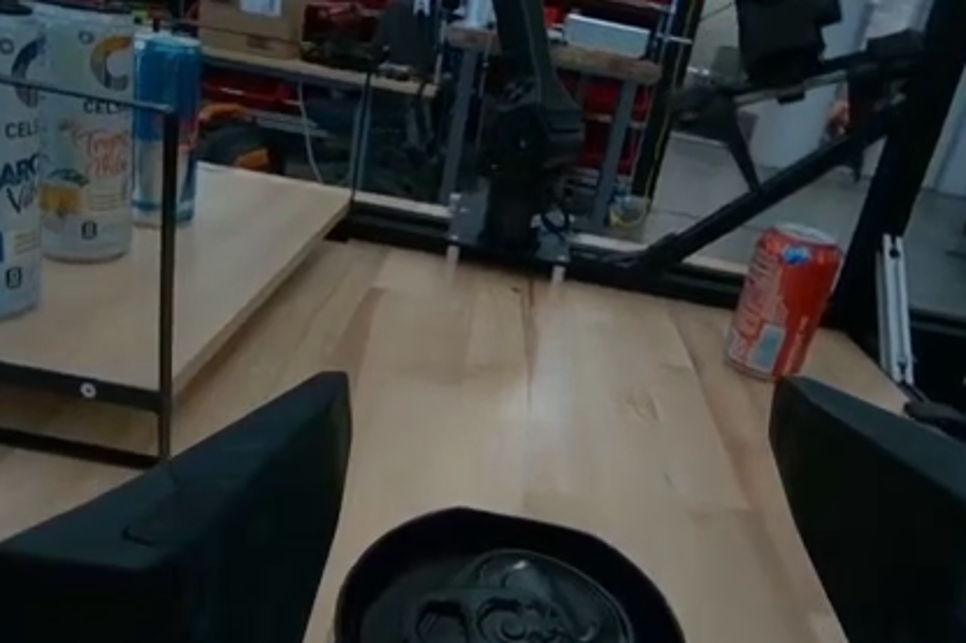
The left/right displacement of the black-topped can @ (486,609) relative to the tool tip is 0.014 metres to the left.
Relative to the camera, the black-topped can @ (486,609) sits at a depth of 0.116 metres.
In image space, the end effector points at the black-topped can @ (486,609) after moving down.
